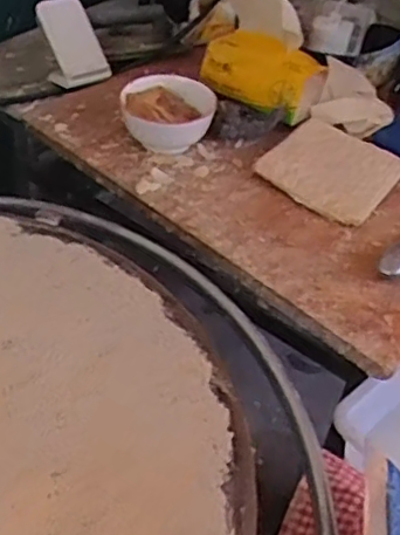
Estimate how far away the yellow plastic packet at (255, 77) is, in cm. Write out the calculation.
Endpoints: (205, 49), (318, 97)
True size ≈ 16.8 cm
Size in pixels = √((318 - 205)² + (97 - 49)²) = 123 px
Focal length ≈ 690 px
Depth = focal length · true size / size in pixels = 690 · 16.8 / 123 = 94.2 cm
